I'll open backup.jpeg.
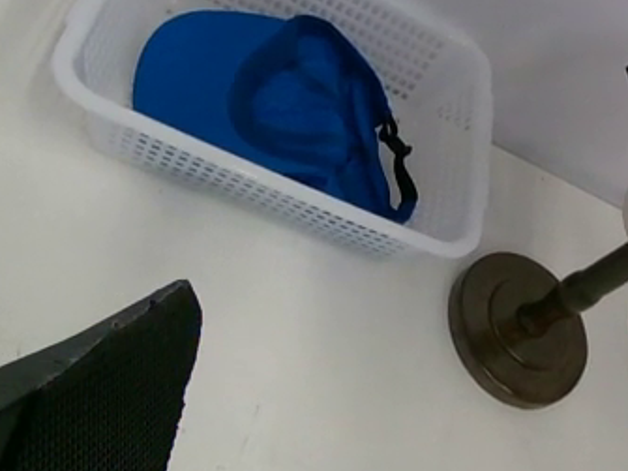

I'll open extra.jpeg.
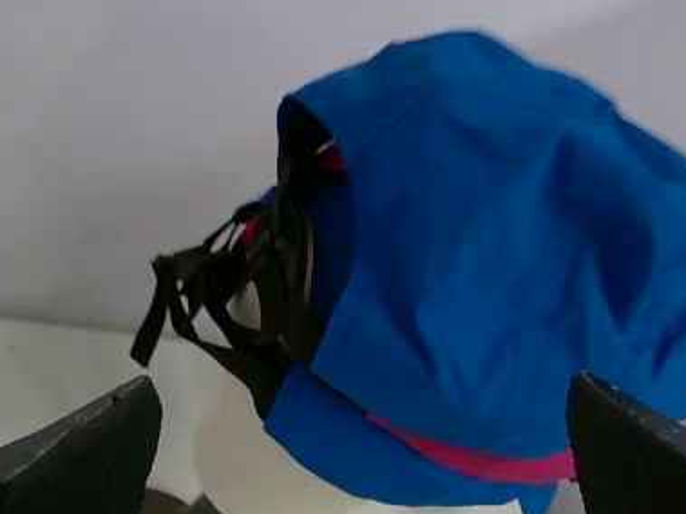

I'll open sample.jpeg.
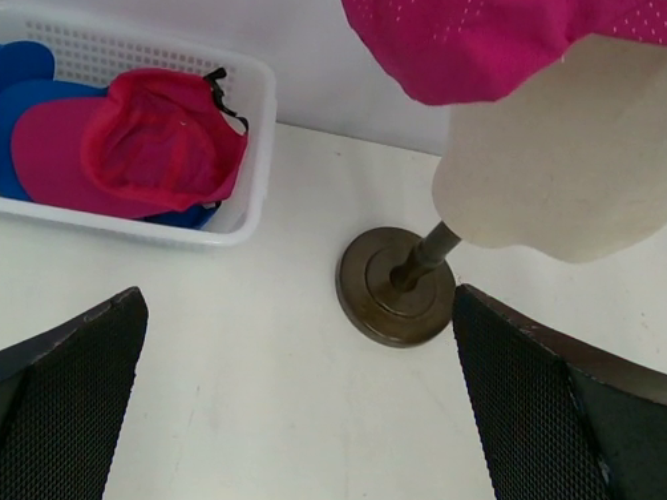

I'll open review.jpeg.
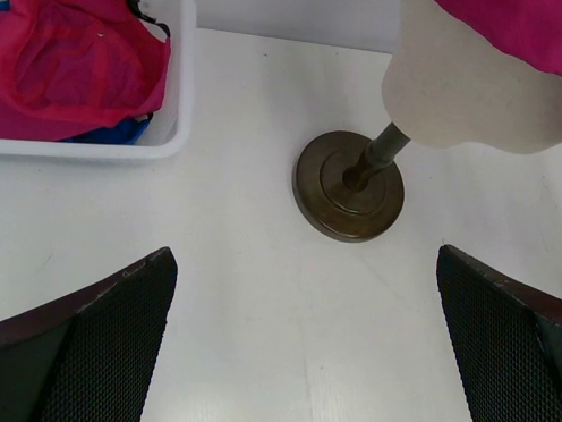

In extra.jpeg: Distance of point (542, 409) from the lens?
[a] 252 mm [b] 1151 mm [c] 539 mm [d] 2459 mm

a

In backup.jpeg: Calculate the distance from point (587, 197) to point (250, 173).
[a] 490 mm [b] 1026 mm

a

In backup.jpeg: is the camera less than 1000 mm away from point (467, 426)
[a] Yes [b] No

a

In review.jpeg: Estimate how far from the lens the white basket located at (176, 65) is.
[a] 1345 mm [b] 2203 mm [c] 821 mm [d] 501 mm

d

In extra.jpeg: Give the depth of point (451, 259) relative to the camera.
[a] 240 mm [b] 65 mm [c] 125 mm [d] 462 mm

a

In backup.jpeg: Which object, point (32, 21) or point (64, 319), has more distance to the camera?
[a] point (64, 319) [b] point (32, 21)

b

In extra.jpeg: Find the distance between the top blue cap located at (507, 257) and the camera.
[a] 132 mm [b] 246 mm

b

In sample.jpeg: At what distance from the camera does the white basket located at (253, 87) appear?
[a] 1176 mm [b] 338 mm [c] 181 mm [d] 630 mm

d

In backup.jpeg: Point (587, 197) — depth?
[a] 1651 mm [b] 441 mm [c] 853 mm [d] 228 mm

c

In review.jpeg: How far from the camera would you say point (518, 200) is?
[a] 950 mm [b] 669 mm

b

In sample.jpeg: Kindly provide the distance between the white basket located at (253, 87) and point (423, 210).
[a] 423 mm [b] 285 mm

b

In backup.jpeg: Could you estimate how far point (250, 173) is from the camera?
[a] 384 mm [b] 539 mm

b

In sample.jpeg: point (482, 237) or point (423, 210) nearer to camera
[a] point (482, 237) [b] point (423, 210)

a

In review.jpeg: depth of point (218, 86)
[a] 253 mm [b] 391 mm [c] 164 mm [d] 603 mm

d

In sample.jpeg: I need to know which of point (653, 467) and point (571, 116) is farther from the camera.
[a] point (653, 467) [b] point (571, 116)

b

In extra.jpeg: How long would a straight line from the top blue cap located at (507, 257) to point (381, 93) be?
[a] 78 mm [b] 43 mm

a

